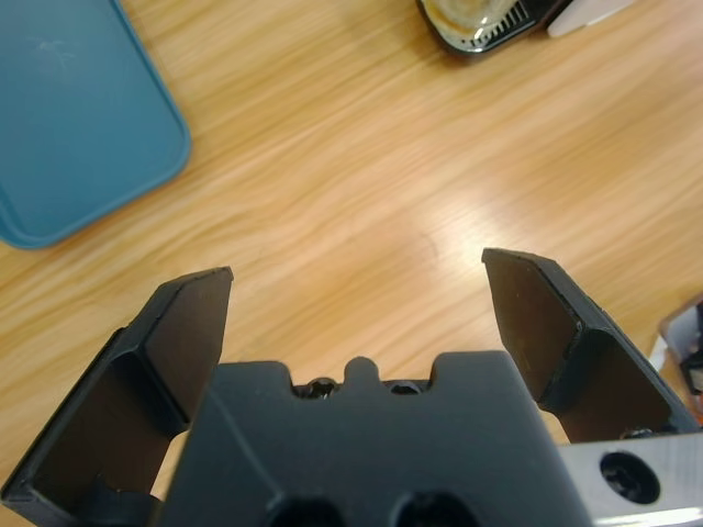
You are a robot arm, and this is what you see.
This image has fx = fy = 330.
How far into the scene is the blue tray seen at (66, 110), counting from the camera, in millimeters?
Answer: Approx. 248 mm
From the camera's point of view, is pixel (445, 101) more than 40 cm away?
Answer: No
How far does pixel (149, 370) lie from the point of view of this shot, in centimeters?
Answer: Approx. 7.5 cm
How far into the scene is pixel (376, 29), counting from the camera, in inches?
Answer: Approx. 10.4 in
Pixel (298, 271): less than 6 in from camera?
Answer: No
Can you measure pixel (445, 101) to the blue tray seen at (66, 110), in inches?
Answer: Approx. 11.9 in
